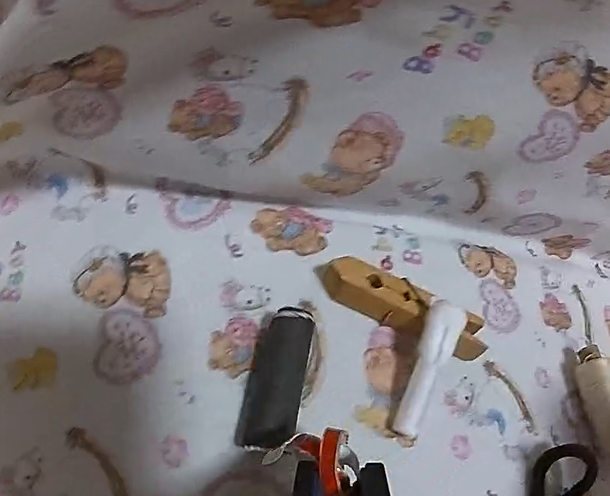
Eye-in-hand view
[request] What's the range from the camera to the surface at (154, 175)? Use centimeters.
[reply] 17.6 cm
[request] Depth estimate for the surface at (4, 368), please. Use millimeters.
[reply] 131 mm
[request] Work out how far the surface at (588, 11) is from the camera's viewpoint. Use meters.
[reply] 0.113 m
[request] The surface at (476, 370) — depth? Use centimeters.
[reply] 18.4 cm
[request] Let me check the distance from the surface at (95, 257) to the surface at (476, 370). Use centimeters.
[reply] 16.2 cm
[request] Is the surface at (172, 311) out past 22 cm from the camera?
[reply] no
